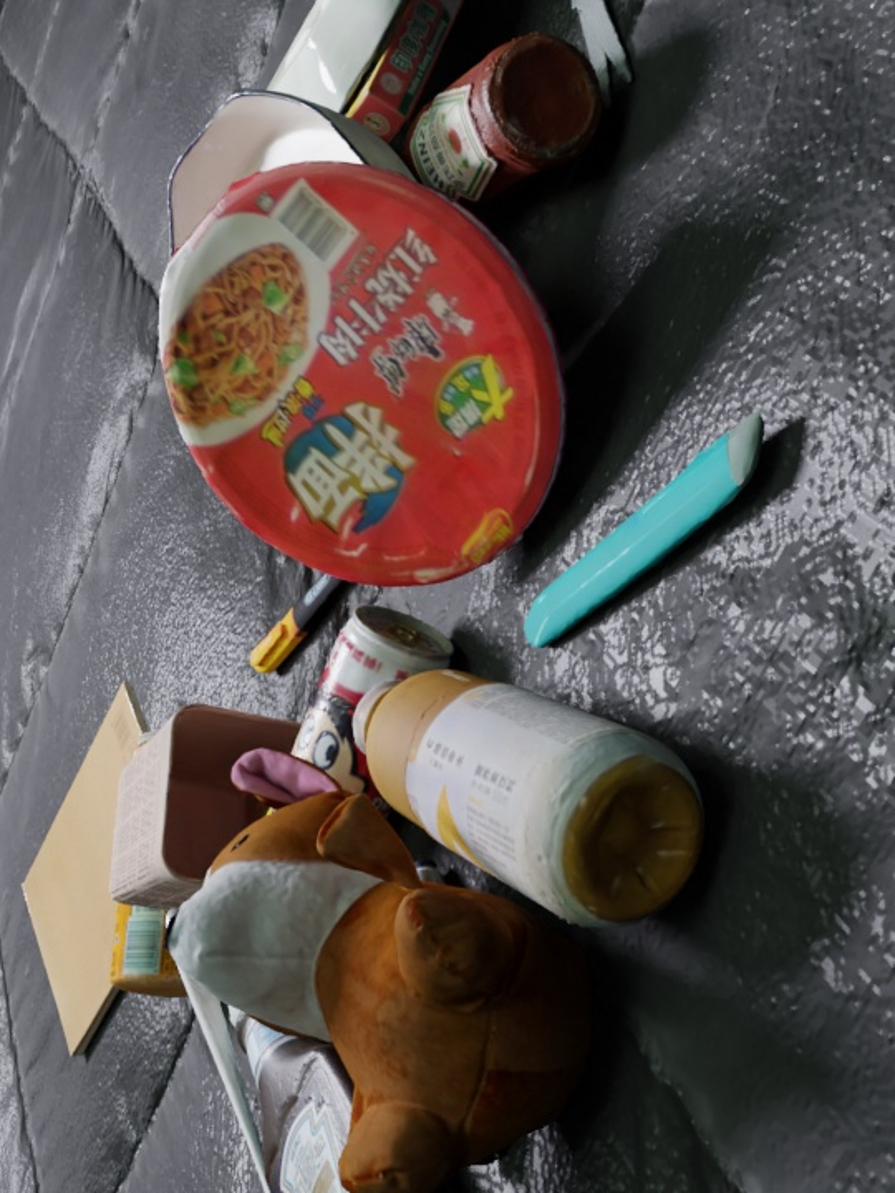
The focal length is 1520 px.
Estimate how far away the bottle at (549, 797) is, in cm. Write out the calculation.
Edges: (368, 693), (684, 885)
True size across the line of sight ≈ 14.0 cm
Apparent size = √((684 − 368)² + (885 − 693)²) = 370 px
Distance = focal length × true size ÷ apparent size = 1520 × 14.0 ÷ 370 = 57.5 cm
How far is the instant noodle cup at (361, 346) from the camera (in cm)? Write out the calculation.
Edges: (361, 163), (361, 583)
True size across the line of sight ≈ 18.4 cm
Apparent size = 583 − 163 = 420 px
Distance = focal length × true size ÷ apparent size = 1520 × 18.4 ÷ 420 = 66.6 cm
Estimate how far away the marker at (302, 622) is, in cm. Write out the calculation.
Edges: (338, 578), (254, 671)
True size across the line of sight ≈ 6.8 cm
Apparent size = √((338 − 254)² + (671 − 578)²) = 125 px
Distance = focal length × true size ÷ apparent size = 1520 × 6.8 ÷ 125 = 82.7 cm
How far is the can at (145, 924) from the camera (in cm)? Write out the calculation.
Edges: (131, 757), (182, 997)
True size across the line of sight ≈ 14.1 cm
Apparent size = √((182 − 131)² + (997 − 757)²) = 245 px
Distance = focal length × true size ÷ apparent size = 1520 × 14.1 ÷ 245 = 87.5 cm
